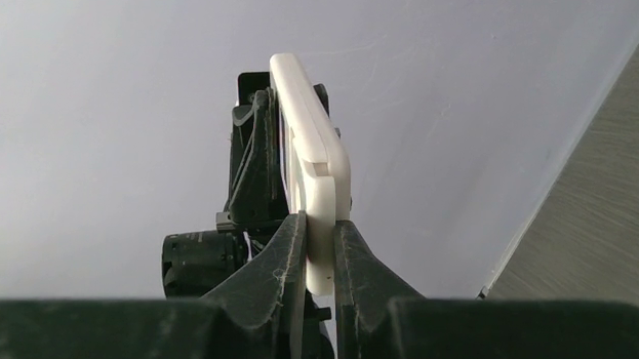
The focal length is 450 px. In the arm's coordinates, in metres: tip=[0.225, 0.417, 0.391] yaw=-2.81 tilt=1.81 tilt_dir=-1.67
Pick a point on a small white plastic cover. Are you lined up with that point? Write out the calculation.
Small white plastic cover: at (316, 166)
Where the gripper would land if lowered straight down: below the image
Gap right in the image ~ 0.019 m
Gap up in the image ~ 0.001 m
Image right, in the arm's axes = (cos(yaw), sin(yaw)) = (cos(-2.81), sin(-2.81)) = (-0.946, -0.326)
Image up, in the arm's axes = (-sin(yaw), cos(yaw)) = (0.326, -0.946)
Move = gap right * image right + gap up * image up = 0.019 * (-0.946, -0.326) + 0.001 * (0.326, -0.946) = (-0.018, -0.007) m
Goal = tip + move = (0.225, 0.417) + (-0.018, -0.007) = (0.207, 0.410) m
Length of the move = sqrt((-0.018)**2 + (-0.007)**2) = 0.019 m
Lined up (within 0.02 m)? 0.019 < 0.02, so yes
